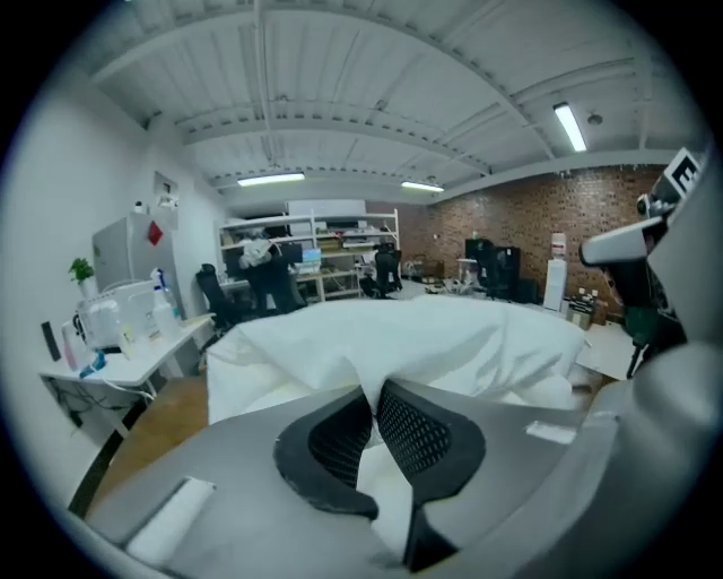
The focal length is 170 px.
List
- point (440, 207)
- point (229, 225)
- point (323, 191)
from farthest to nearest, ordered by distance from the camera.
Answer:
point (440, 207) > point (323, 191) > point (229, 225)

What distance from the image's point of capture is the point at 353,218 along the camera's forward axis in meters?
3.69

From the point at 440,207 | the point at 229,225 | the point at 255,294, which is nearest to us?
the point at 255,294

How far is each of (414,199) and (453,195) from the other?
3.551 ft

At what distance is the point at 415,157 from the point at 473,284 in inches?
110.48

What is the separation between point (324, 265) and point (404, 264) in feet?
9.98

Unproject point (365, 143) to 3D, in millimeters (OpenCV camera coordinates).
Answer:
(8, -2438, 2248)

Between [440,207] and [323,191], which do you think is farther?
[440,207]

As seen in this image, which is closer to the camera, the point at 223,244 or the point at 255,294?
the point at 255,294

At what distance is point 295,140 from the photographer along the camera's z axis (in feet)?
6.45

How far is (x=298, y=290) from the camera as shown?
190.9 centimetres

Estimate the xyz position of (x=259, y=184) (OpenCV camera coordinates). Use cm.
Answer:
(-227.3, -231.7, 295.7)

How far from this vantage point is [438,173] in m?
3.31

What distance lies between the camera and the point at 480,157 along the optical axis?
2400 mm

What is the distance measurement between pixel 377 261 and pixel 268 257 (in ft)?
5.45

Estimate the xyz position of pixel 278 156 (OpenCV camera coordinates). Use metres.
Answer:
(-1.489, -2.343, 2.283)

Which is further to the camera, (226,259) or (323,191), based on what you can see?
(323,191)

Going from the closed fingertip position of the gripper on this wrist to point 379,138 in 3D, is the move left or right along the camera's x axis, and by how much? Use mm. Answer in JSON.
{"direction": "right", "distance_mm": 191}

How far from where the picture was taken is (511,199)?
2.54 m

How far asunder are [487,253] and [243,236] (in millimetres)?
4827

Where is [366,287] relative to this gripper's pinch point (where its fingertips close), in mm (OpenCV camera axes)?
(23, -138, 3041)

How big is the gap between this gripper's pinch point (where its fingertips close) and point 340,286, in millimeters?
3616

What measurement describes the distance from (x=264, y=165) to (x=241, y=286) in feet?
7.43

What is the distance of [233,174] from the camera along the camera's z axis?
2.42 m

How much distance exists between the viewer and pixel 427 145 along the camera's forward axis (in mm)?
2143

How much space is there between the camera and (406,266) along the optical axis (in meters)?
5.33
